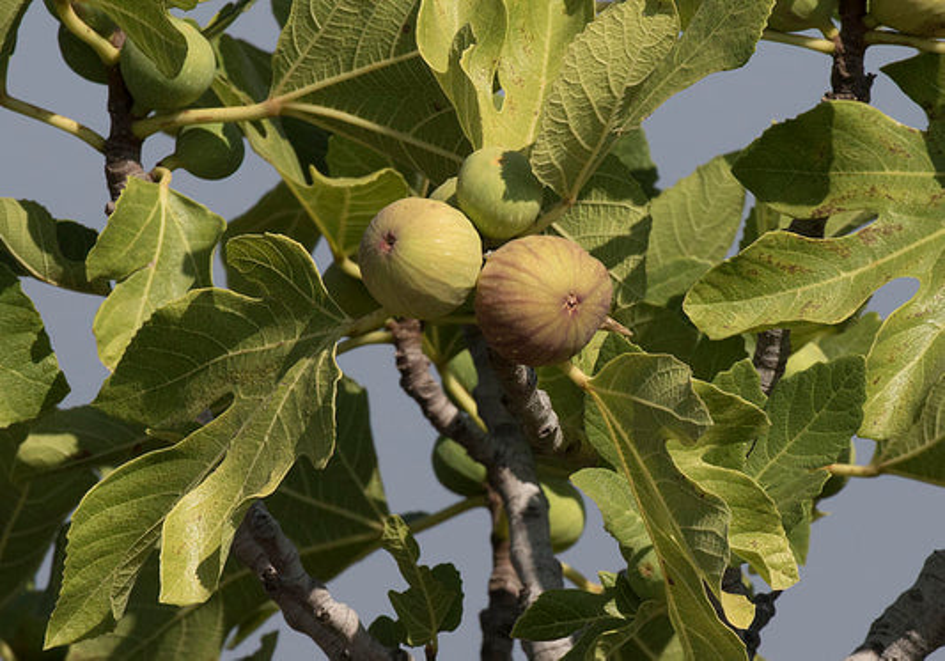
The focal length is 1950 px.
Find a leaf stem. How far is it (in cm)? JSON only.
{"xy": [206, 117], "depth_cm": 76.9}
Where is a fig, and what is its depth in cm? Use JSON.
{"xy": [541, 300], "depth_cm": 61.4}
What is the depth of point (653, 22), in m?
0.634
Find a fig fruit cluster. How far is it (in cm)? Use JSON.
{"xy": [511, 279], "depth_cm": 61.7}
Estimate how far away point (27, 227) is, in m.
0.788
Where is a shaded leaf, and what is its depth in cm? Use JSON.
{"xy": [218, 452], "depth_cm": 67.8}
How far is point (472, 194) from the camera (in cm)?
63.8
